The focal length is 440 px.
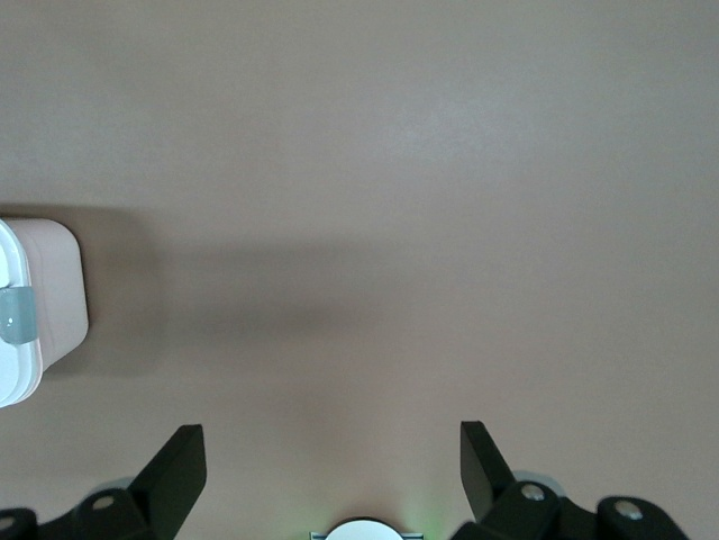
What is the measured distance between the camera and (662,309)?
2.027 feet

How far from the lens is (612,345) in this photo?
0.632 meters

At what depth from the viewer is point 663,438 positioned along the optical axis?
25.98 inches

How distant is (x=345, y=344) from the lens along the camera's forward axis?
646mm

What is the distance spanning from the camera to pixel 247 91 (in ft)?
1.883

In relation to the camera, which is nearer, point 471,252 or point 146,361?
point 471,252

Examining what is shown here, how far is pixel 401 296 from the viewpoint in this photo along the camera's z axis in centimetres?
62.7

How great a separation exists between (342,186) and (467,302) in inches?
9.56

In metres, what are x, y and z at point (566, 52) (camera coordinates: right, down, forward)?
(0.261, -0.280, 0.550)

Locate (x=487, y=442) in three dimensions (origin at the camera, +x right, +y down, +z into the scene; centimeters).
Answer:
(3.7, 5.1, 13.0)

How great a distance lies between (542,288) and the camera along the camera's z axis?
2.026 ft

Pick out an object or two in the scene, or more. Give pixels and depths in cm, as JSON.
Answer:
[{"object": "box", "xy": [34, 316], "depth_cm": 50.0}]

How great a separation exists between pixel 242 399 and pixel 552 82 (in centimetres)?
63.0

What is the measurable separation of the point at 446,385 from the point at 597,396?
8.95 inches

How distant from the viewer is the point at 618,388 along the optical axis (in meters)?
0.646

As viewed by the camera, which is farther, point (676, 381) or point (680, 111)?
point (676, 381)

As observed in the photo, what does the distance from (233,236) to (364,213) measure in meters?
0.190
